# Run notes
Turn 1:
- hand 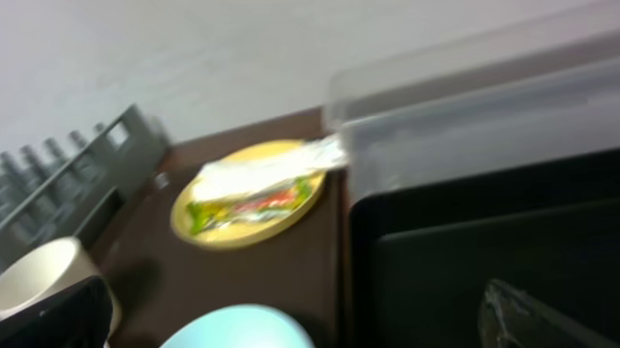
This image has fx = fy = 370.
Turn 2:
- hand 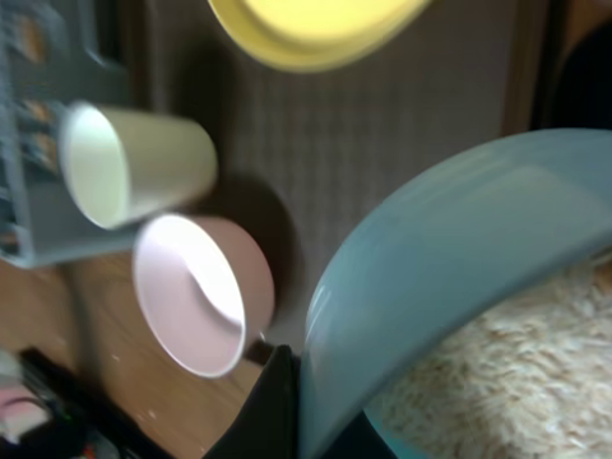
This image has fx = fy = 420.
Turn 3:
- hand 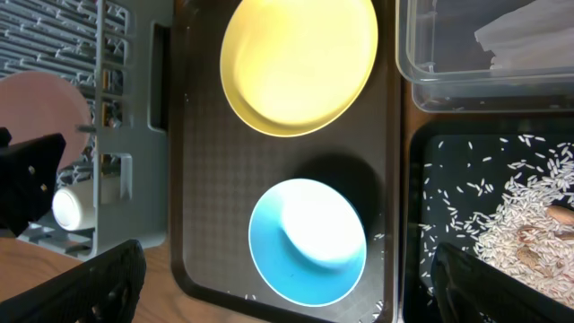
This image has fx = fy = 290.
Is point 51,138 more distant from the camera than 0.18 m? yes
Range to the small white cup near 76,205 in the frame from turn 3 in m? roughly 0.360 m
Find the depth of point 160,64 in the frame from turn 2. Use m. roughly 0.331 m
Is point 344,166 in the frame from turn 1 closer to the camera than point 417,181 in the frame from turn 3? no
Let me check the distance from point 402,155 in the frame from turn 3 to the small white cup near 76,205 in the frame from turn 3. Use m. roughly 0.386 m
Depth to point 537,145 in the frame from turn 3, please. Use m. roughly 0.231 m
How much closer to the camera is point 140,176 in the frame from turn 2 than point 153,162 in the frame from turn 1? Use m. 0.345 m
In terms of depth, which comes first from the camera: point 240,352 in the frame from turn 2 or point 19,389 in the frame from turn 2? point 240,352 in the frame from turn 2
